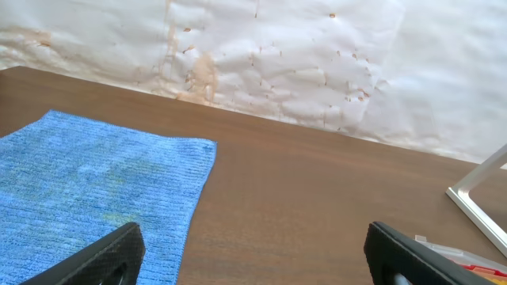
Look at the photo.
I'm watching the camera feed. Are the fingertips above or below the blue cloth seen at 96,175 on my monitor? below
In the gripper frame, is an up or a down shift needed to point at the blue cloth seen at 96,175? down
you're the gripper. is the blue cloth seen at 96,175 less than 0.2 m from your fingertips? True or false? false
